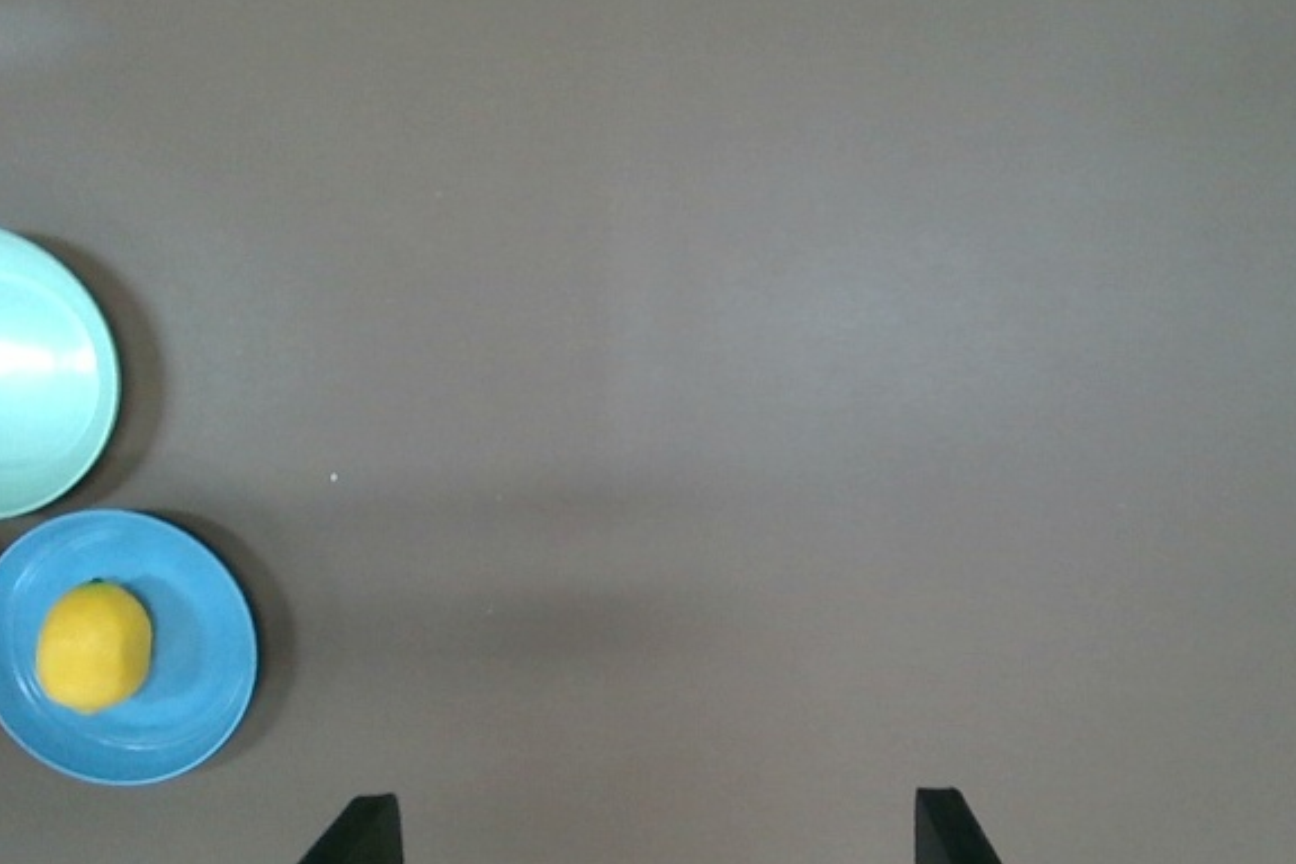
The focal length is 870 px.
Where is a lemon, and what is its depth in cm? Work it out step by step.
Location: (93, 646)
Edge pixels: (75, 710), (116, 586)
Apparent size = √((116 - 75)² + (710 - 586)²) = 131 px
Real size ≈ 8.7 cm
Depth = focal length × real size / apparent size = 870 × 8.7 / 131 = 57.8 cm
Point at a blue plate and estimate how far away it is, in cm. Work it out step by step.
Location: (196, 703)
Edge pixels: (124, 511), (124, 784)
Apparent size = 784 - 511 = 273 px
Real size ≈ 20.0 cm
Depth = focal length × real size / apparent size = 870 × 20.0 / 273 = 63.7 cm
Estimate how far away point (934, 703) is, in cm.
63.8
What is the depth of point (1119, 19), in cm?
58.2
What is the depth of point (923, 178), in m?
0.59
